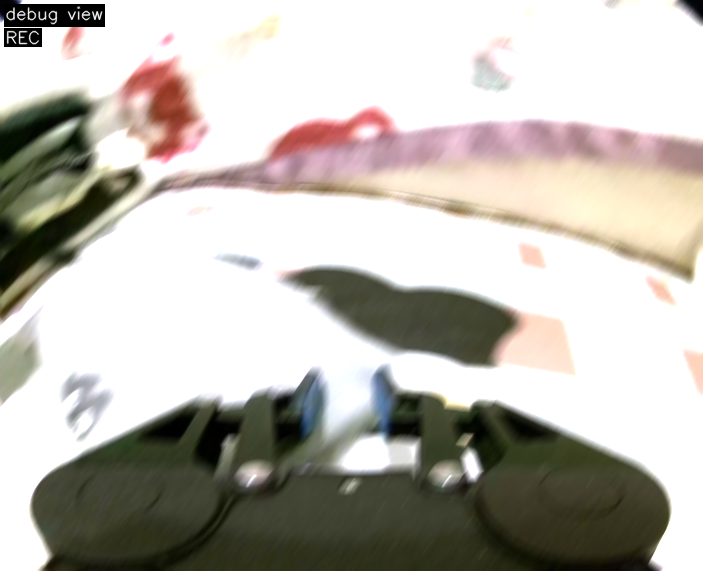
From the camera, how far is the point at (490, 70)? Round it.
Approximately 27 cm
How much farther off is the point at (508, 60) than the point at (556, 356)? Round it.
Approximately 5 cm
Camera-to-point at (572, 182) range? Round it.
Approximately 30 cm
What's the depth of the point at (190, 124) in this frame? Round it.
Approximately 43 cm
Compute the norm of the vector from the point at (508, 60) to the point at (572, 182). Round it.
Approximately 16 cm
